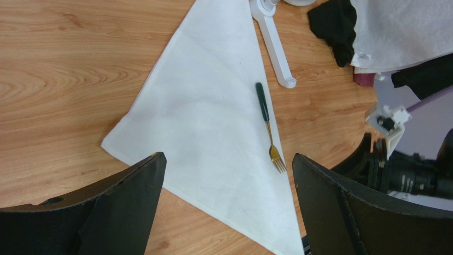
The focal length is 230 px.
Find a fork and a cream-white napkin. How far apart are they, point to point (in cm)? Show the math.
Fork: at (268, 125), depth ≈ 48.7 cm
Cream-white napkin: at (207, 122), depth ≈ 41.4 cm
Offset in the image plane ≈ 12.2 cm
Depth offset = 48.7 - 41.4 = 7.3 cm
Total distance = √(offset in the image plane² + depth offset²) = √(12.2² + 7.3²) = 14.2 cm
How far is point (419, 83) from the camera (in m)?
0.564
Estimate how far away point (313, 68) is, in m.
0.594
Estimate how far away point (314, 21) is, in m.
0.601
